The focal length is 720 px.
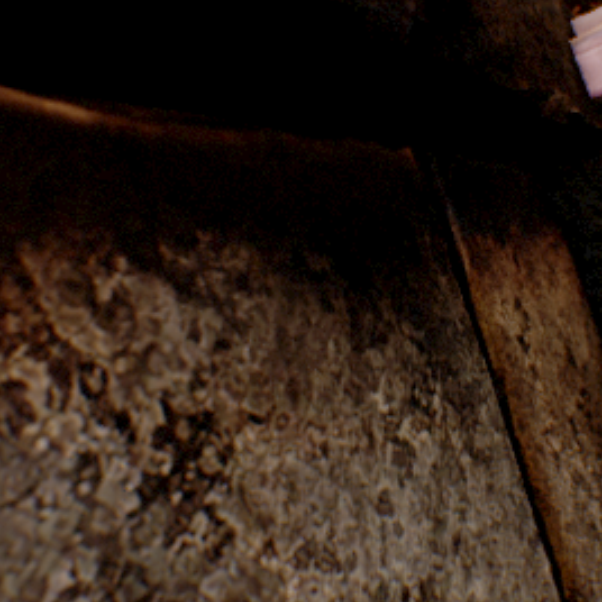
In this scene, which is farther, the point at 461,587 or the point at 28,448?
the point at 461,587

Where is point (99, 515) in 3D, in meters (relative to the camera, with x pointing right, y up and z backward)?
(-0.11, -0.12, -0.46)

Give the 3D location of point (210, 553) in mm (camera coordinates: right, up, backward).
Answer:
(-53, -157, -511)

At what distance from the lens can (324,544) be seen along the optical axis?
1.96ft

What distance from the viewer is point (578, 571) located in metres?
0.97

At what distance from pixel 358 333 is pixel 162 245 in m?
0.24

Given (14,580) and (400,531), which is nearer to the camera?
(14,580)

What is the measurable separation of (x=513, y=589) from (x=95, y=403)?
0.55m

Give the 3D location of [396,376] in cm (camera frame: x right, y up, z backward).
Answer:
(10, -7, -75)

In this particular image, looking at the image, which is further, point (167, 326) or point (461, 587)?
point (461, 587)

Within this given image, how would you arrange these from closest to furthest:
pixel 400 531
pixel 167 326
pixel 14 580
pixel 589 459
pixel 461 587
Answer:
pixel 14 580
pixel 167 326
pixel 400 531
pixel 461 587
pixel 589 459

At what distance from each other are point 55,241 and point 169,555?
21 cm

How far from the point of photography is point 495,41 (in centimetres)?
81

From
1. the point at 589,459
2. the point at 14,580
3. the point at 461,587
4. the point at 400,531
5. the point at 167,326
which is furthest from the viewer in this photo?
the point at 589,459

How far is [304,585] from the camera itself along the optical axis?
569mm

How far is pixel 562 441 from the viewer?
1.05 meters

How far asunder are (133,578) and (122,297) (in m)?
0.17

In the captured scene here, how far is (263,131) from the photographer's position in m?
0.68

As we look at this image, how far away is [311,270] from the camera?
0.68m

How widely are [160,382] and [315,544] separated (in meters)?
0.18

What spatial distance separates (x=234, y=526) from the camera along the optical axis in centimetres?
53

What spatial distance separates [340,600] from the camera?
1.95 ft

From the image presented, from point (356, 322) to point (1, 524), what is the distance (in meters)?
0.37
